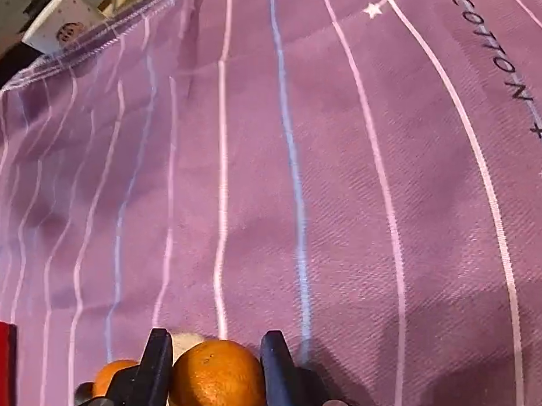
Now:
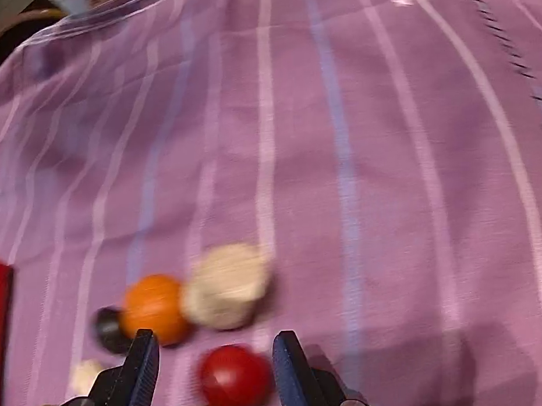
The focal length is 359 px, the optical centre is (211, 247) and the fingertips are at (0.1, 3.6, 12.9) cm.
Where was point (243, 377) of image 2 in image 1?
out of view
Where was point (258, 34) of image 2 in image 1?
[219, 69]
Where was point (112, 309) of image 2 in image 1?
[93, 385]
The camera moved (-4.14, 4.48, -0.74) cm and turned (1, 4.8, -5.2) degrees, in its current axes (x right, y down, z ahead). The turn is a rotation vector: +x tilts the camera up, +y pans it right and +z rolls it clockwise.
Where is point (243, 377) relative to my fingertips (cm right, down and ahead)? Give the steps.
Match in image 1: out of view, so can't triangulate
Estimated depth ≈ 13.6 cm
Right of the camera ≈ 1.3 cm
Down from the camera ≈ 5.2 cm
From the fingertips = (right, down, depth) - fingertips = (1.3, 5.2, 13.6) - (0.1, 3.6, 12.9) = (1.2, 1.6, 0.7) cm
Would closing now pinch that exact spot? maybe
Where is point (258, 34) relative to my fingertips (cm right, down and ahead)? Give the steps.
Match in image 1: (219, 69)
Lens distortion: too large to triangulate
Estimated depth ≈ 24.4 cm
Right of the camera ≈ 3.7 cm
Down from the camera ≈ -16.7 cm
From the fingertips = (right, down, depth) - fingertips = (3.7, -16.7, 24.4) - (0.1, 3.6, 12.9) = (3.6, -20.3, 11.5) cm
Would closing now pinch that exact spot? no
